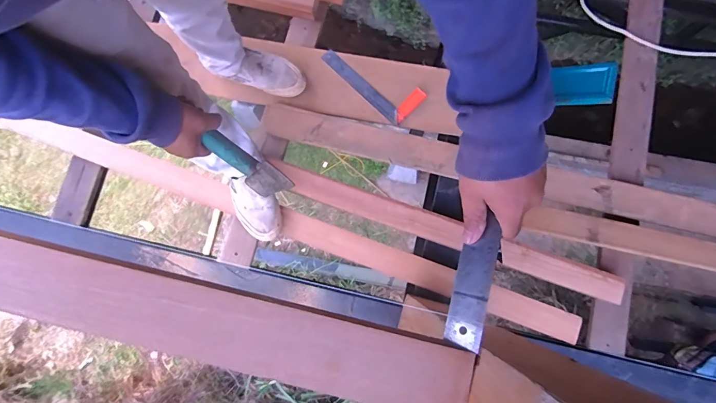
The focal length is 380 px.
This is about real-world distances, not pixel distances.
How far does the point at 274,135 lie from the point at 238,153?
1.580 feet

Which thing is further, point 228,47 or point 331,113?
point 331,113

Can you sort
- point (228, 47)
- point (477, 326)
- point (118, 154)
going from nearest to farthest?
1. point (477, 326)
2. point (228, 47)
3. point (118, 154)

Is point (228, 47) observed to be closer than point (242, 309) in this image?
No

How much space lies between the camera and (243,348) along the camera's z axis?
0.365 meters

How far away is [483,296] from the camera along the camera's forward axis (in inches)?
14.60

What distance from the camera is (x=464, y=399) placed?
0.350m

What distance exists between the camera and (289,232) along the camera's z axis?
0.955 m

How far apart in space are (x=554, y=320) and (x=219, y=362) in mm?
882

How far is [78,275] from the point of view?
1.245ft

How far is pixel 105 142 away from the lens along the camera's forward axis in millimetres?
1018

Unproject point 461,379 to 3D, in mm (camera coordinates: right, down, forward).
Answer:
(99, 169, 355)

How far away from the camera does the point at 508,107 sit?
12.25 inches

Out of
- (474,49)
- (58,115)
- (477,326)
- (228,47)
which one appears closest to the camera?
(474,49)

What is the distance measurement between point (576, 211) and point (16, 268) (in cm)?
108.0

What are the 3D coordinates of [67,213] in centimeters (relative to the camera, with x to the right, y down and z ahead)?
(-77.5, 3.2, 102.0)

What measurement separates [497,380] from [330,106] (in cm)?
85.6

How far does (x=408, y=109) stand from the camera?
1046 millimetres

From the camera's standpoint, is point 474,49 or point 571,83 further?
point 571,83

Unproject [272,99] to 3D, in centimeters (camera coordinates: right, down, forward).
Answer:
(-23.9, -28.3, 106.4)

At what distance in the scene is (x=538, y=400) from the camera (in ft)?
0.772

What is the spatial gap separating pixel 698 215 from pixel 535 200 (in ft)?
3.284

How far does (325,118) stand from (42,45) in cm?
67.3
